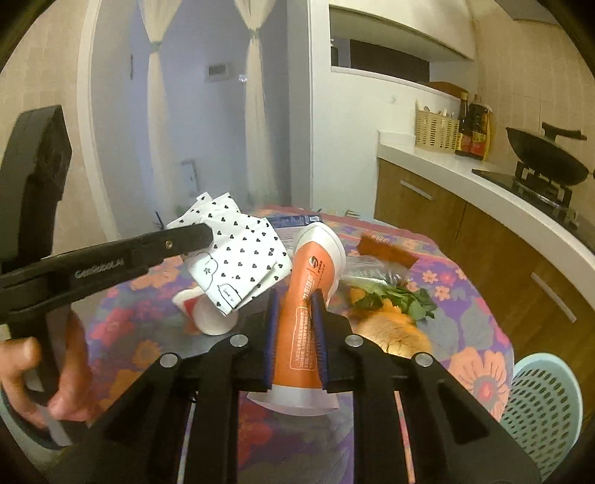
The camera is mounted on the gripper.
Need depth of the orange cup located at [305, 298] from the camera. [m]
Around 0.116 m.

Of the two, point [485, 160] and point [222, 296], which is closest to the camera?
Point [222, 296].

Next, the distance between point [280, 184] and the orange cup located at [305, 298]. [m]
Around 0.995 m.

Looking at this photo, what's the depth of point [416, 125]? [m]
Around 0.685 m.

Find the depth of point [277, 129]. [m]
Around 0.921 m.

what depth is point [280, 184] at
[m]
Around 1.060 m.

